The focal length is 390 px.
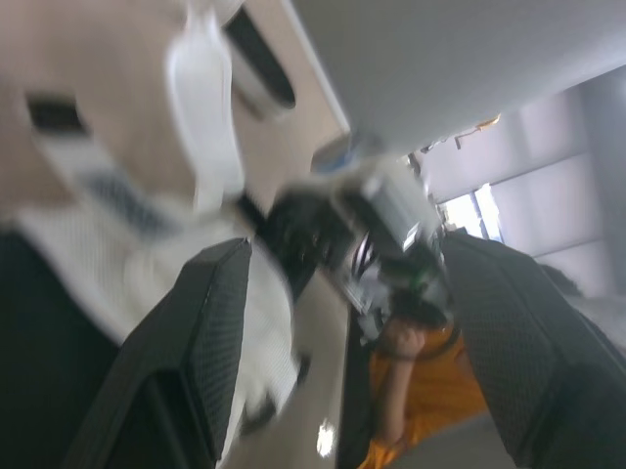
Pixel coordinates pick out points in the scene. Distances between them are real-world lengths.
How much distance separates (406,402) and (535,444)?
1.084m

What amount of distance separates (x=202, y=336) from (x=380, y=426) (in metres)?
1.038

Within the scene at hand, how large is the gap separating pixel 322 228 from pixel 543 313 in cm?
15.7

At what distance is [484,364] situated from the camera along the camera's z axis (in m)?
0.079

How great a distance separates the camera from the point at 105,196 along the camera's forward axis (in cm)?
17.7

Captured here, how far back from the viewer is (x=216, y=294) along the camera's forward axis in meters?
0.074

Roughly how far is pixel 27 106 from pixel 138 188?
0.058m

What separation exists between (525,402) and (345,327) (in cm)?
36.8

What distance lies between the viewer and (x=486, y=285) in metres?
0.078

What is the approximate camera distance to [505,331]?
2.79 inches

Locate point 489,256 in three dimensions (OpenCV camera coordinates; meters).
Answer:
(0.037, 0.005, 0.081)

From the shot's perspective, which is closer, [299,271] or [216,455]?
[216,455]

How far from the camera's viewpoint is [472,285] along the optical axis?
8.5 cm

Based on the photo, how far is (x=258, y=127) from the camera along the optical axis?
38.5 centimetres

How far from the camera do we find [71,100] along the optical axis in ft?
0.622

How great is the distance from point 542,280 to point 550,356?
0.016m

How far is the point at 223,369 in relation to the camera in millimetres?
76

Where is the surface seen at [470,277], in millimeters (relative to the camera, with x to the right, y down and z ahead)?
(35, 10, 86)

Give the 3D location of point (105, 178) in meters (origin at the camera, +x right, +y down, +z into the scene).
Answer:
(-0.101, -0.026, 0.183)

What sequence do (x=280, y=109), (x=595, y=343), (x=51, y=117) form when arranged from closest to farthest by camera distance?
(x=595, y=343)
(x=51, y=117)
(x=280, y=109)

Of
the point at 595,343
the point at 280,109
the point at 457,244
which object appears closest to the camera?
the point at 595,343

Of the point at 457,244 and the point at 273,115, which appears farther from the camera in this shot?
the point at 273,115
